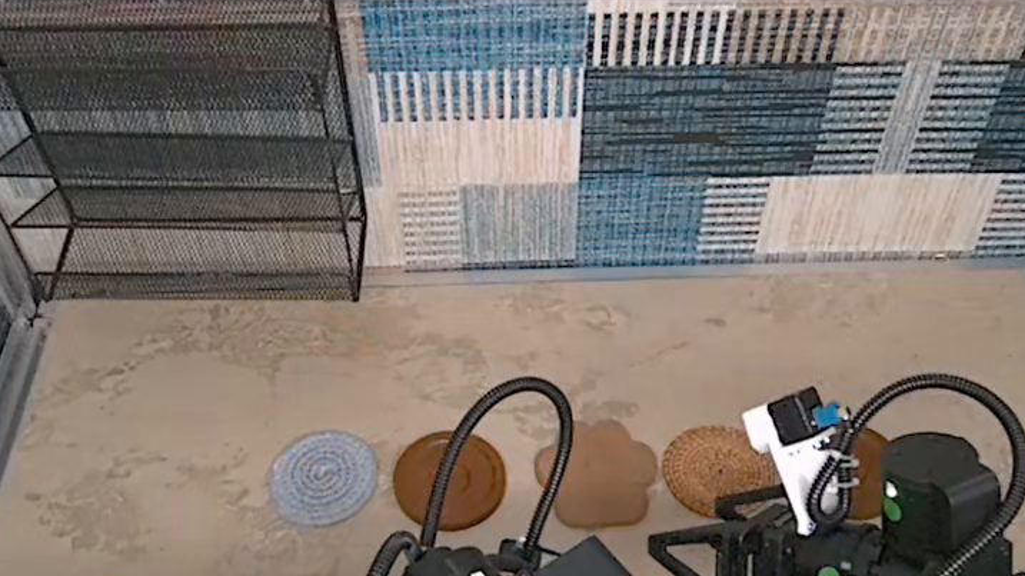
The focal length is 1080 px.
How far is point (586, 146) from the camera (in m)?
1.14
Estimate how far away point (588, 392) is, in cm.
112.4
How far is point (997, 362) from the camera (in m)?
1.15
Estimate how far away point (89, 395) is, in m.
1.13
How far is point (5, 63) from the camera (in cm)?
100.8
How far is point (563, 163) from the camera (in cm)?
116.1
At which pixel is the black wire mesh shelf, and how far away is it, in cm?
(140, 139), 112.1 cm
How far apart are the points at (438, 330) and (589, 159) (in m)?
0.25
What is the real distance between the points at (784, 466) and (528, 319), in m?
0.50
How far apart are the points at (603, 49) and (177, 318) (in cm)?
54.0
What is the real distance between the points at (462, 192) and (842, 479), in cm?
60.1
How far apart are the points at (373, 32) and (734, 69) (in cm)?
35.5
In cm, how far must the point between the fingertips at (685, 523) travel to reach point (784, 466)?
10.7
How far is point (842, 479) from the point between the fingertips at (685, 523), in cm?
13.2
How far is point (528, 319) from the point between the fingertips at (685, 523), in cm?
43.0
